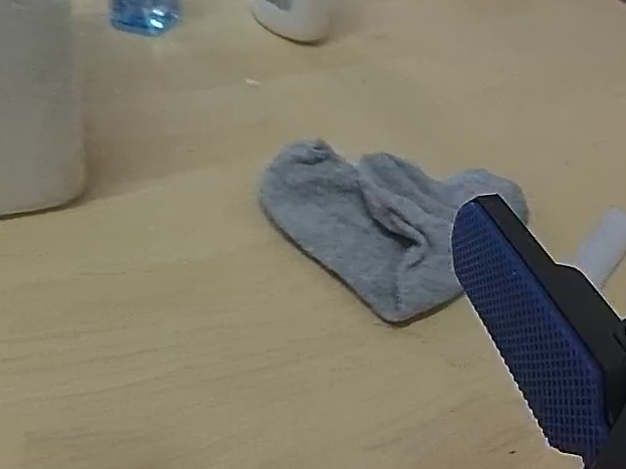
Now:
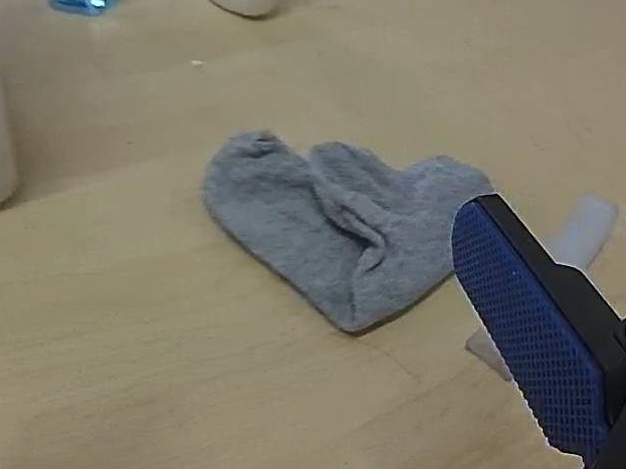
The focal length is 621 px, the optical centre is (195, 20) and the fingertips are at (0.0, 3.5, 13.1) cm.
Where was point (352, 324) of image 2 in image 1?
[395, 315]
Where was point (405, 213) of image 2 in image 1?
[444, 217]
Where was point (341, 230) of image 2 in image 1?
[387, 232]
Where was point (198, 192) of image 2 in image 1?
[255, 195]
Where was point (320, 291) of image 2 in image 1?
[366, 285]
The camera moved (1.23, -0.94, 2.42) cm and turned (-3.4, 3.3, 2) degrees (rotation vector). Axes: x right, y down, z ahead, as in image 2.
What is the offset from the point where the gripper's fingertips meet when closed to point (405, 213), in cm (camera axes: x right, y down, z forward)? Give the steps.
Match in image 1: (444, 217)
Lens distortion: too large to triangulate
Estimated depth ≈ 22.2 cm
Right of the camera ≈ 8.1 cm
Down from the camera ≈ 7.5 cm
From the fingertips = (right, down, depth) − fingertips = (8.1, 7.5, 22.2) − (0.0, 3.5, 13.1) = (8.1, 4.0, 9.1) cm
Between the fingers? no
